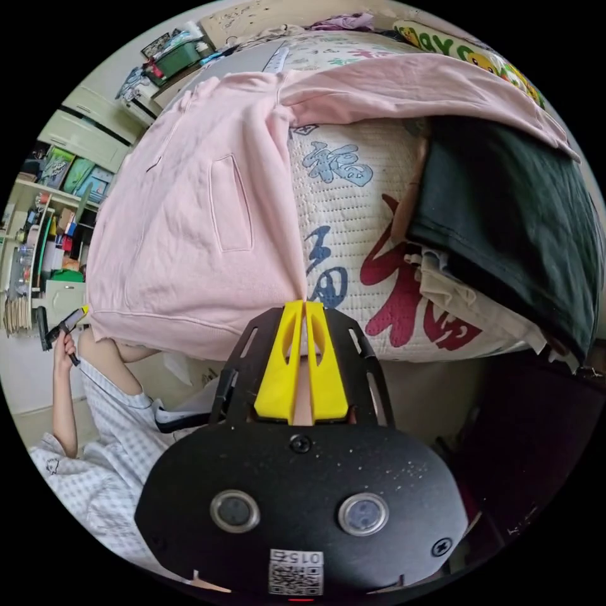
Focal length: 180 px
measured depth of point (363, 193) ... 0.168 metres
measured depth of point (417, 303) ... 0.162 metres
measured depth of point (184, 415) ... 0.327 metres
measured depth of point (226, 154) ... 0.174 metres
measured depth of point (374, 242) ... 0.167 metres
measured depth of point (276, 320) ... 0.103 metres
